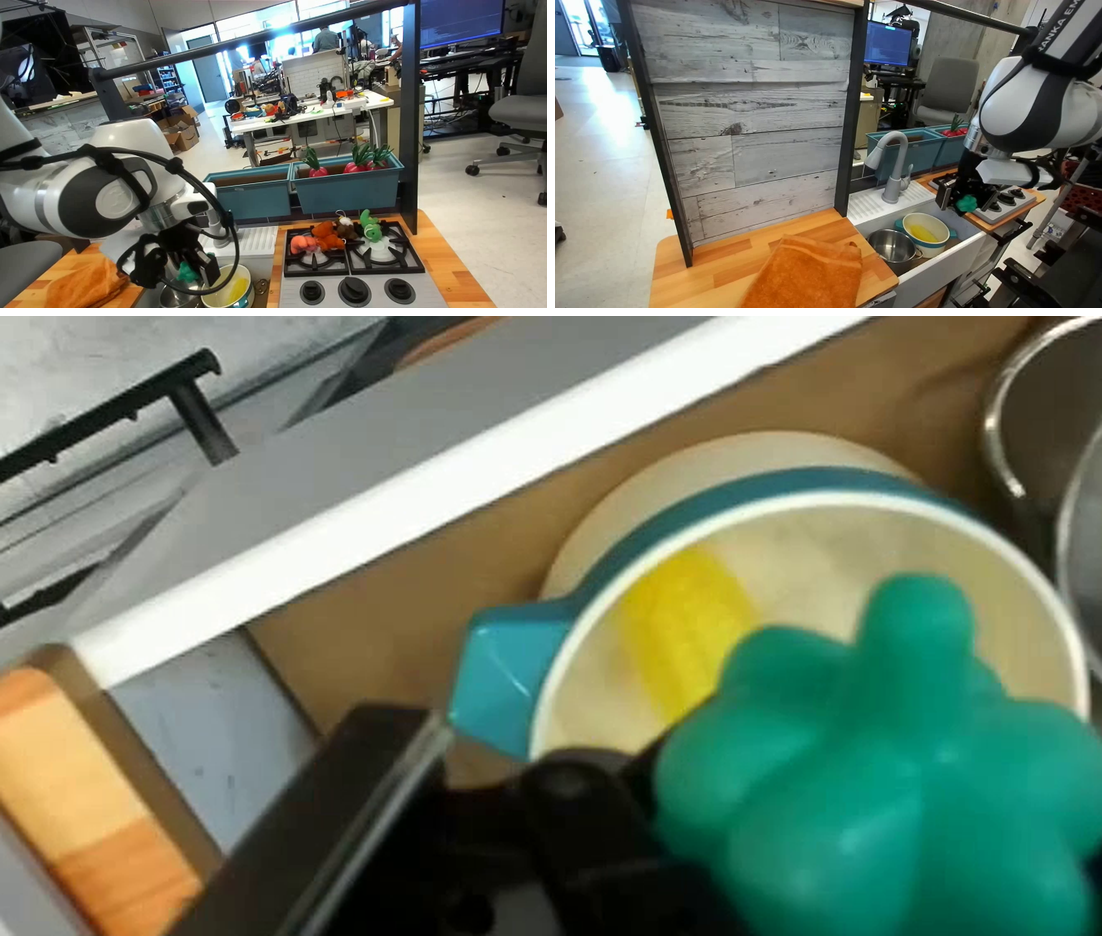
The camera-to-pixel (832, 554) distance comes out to 303 millimetres.
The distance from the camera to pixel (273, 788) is 307 millimetres.
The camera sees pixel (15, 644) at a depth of 265 millimetres.
